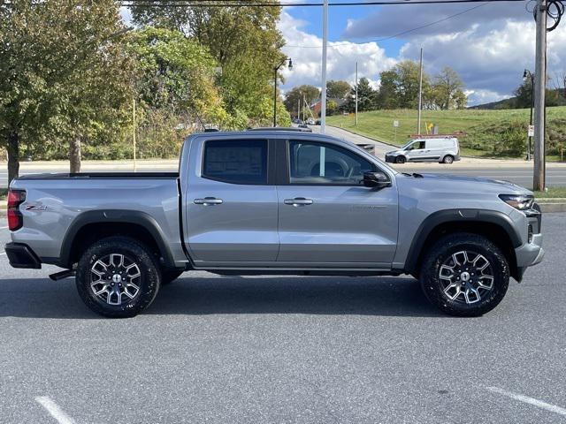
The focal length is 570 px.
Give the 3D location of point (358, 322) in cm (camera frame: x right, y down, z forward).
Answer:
(75, 109, 566)

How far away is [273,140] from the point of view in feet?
19.3

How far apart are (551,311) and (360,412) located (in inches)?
127

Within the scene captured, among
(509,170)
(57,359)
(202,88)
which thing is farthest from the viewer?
(202,88)

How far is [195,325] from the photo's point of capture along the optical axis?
5.61 metres

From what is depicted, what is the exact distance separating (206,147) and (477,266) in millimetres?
2981

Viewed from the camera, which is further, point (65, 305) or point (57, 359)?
point (65, 305)

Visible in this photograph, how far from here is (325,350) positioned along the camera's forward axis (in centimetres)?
487

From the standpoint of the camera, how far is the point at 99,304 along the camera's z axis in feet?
18.9

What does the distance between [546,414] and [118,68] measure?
1635 centimetres

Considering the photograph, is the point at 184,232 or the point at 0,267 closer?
the point at 184,232

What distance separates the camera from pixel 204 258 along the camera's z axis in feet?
19.0

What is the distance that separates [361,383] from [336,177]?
228cm

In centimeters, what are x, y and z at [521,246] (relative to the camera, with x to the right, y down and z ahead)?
(235, 34, 566)

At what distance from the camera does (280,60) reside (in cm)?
6131

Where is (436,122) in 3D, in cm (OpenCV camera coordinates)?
(2001, -1171, 7488)

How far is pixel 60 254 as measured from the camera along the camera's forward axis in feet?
19.0

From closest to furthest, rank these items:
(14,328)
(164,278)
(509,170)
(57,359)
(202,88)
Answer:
(57,359) < (14,328) < (164,278) < (509,170) < (202,88)

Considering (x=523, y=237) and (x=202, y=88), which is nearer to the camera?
(x=523, y=237)

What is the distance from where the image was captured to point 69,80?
643 inches

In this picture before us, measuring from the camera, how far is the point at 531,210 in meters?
5.77

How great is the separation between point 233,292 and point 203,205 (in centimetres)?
166

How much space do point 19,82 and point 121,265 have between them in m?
12.3
